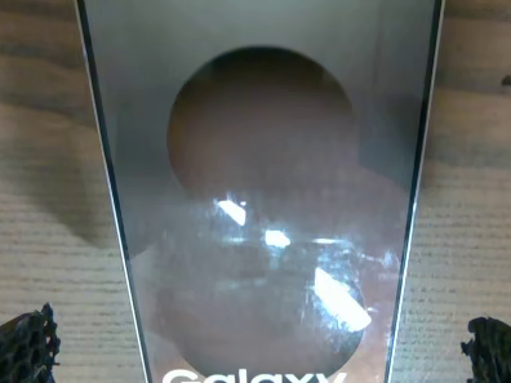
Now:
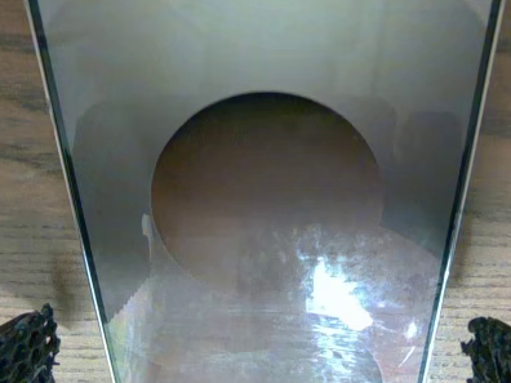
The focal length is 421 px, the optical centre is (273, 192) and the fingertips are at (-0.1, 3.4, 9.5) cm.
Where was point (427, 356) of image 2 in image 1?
[402, 284]
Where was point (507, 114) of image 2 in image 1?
[462, 69]
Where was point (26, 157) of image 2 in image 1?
[63, 109]
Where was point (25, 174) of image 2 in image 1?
[61, 124]
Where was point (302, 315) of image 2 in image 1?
[294, 244]
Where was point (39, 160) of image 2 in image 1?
[73, 112]
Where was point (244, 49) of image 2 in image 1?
[243, 15]
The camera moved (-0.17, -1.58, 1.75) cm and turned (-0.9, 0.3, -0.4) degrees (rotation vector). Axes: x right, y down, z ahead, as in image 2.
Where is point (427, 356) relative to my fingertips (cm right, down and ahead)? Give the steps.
Match in image 1: (402, 284)
Lens distortion: small
Corrected for the turn = (402, 284) rotated by (0.9, -0.3, 0.4) degrees = (399, 278)
Shift in y = 278 − 356 = -78 px
Pixels from centre = 278 − 192 = 86 px
Depth = (focal length × move down − pixels from centre × move ahead) / shift = (421 × (-1.58) − 86 × 1.75) / (-78) = (-665.18 − 150.5) / (-78) = -815.68 / (-78) = 10.5 cm
Right of the camera = (x − centre x) × depth / focal length = (427 − 273) × 10.5 / 421 = 3.8 cm
Down from the camera = (y − centre y) × depth / focal length = (356 − 192) × 10.5 / 421 = 4.1 cm
From the fingertips = (right, down, depth) − fingertips = (3.8, 4.1, 10.5) − (-0.1, 3.4, 9.5) = (3.9, 0.7, 1.0) cm
Between the fingers? maybe
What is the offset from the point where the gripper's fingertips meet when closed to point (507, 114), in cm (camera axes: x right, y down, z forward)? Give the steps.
Match in image 1: (462, 69)
Lens distortion: small
Corrected for the turn = (462, 69) rotated by (0.9, -0.3, 0.4) degrees = (461, 63)
Shift in y = 63 − 114 = -51 px
Pixels from centre = 63 − 192 = -129 px
Depth = (focal length × move down − pixels from centre × move ahead) / shift = (421 × (-1.58) − (-129) × 1.75) / (-51) = (-665.18 − (-225.75)) / (-51) = -439.43 / (-51) = 8.6 cm
Right of the camera = (x − centre x) × depth / focal length = (507 − 273) × 8.6 / 421 = 4.8 cm
Down from the camera = (y − centre y) × depth / focal length = (114 − 192) × 8.6 / 421 = -1.6 cm
From the fingertips = (right, down, depth) − fingertips = (4.8, -1.6, 8.6) − (-0.1, 3.4, 9.5) = (4.9, -5.0, -0.9) cm
Between the fingers? no
